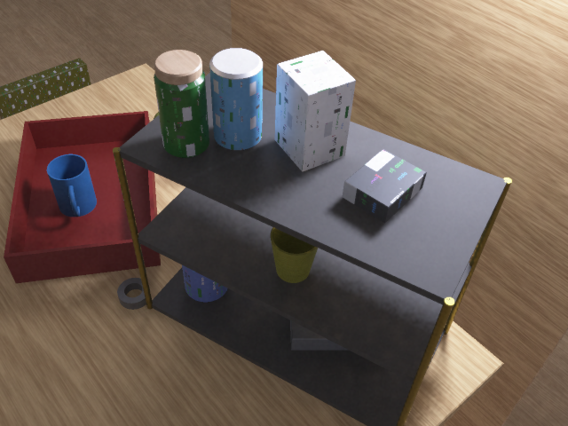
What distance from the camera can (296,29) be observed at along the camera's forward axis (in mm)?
1525

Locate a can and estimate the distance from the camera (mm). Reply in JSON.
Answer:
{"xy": [236, 98], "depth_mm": 762}

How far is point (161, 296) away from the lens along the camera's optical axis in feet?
3.575

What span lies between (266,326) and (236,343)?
61 mm

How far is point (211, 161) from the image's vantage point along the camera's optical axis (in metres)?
0.812

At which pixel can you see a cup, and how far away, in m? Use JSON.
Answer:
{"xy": [289, 262], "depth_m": 0.854}

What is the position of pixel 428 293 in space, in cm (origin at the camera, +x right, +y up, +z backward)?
(16.0, -8.9, -68.0)

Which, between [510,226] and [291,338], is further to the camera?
[510,226]

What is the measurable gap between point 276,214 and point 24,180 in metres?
0.700

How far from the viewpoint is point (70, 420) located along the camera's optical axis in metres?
0.940

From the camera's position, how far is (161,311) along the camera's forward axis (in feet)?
3.536

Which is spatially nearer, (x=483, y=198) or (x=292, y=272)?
(x=483, y=198)

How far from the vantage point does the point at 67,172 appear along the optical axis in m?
1.228

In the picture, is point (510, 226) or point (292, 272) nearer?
point (292, 272)

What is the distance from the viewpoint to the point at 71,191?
1.152 meters

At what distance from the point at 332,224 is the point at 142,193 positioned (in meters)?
0.643

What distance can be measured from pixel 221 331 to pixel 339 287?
0.841ft

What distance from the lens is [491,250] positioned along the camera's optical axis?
1.351 meters

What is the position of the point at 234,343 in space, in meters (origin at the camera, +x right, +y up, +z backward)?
(-0.083, -0.220, -1.029)
